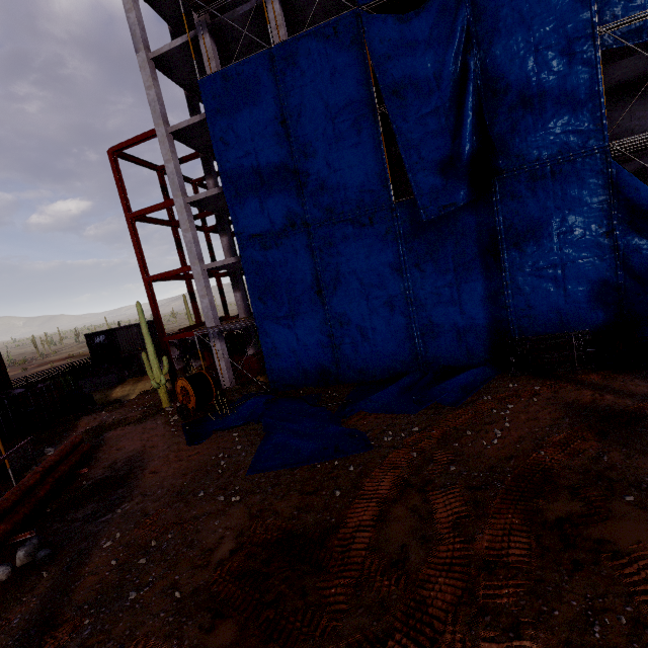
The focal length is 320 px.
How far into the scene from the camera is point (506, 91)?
12.6 metres

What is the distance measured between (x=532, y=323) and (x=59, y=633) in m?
16.9

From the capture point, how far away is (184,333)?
20.8m

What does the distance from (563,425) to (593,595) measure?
522cm

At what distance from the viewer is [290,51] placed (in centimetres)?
1441

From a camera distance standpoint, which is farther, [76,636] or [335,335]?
[335,335]

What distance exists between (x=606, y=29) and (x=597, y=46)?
74 centimetres

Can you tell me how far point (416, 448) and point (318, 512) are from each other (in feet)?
11.1

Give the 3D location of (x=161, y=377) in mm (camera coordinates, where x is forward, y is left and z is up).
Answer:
(18406, 9232, -3020)

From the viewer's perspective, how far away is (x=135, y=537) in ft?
27.0

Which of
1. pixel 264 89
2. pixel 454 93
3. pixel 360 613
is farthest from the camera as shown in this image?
pixel 264 89

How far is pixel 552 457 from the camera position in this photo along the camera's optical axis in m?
7.76

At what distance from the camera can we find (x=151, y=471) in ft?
37.9

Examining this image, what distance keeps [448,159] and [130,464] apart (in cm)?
1749

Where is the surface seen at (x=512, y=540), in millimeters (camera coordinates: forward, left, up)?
(5887, -3431, -3928)

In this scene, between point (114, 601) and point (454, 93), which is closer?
point (114, 601)

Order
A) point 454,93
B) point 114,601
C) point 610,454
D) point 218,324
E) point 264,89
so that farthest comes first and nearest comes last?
point 218,324 > point 264,89 > point 454,93 > point 610,454 > point 114,601

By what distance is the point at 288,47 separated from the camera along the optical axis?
14398mm

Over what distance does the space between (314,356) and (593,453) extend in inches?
450

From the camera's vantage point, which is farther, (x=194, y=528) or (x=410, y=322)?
(x=410, y=322)

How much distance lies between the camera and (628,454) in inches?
293

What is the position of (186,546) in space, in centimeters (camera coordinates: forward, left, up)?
(751, 318, -515)

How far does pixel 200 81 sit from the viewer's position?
15688 millimetres
